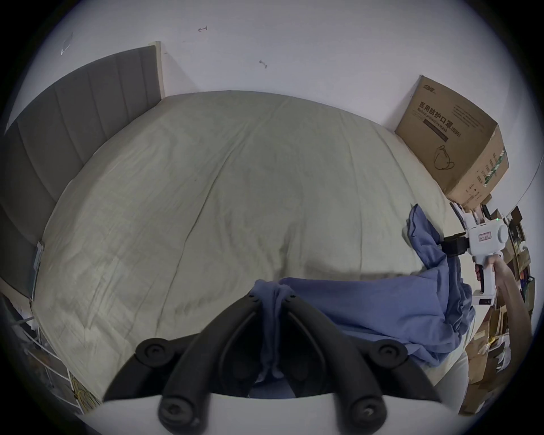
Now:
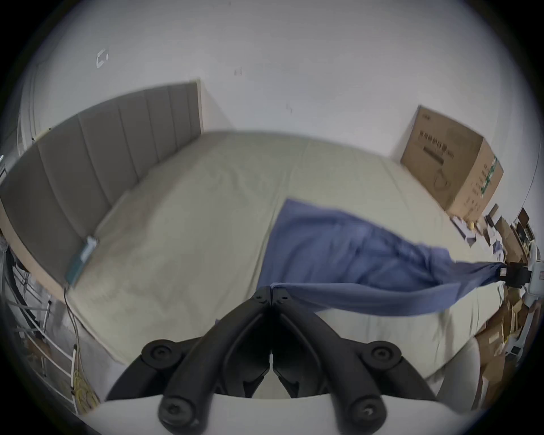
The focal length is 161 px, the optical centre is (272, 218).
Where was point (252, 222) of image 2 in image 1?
[176, 210]
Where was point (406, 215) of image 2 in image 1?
[408, 197]
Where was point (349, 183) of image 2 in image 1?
[333, 149]
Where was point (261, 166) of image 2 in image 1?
[213, 127]
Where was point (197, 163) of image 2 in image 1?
[140, 134]
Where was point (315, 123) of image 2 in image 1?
[295, 80]
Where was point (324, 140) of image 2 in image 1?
[306, 100]
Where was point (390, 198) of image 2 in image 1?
[387, 173]
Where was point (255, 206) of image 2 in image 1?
[186, 184]
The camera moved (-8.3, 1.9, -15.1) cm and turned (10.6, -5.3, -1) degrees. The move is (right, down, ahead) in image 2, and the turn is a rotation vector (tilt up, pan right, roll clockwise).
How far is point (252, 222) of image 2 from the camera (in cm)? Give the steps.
Match in image 1: (176, 210)
Lens distortion: too large to triangulate
Depth by eye ≈ 38.9 cm
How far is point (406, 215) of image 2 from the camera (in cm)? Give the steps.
Match in image 1: (408, 197)
Lens distortion: too large to triangulate
Depth by eye ≈ 46.3 cm
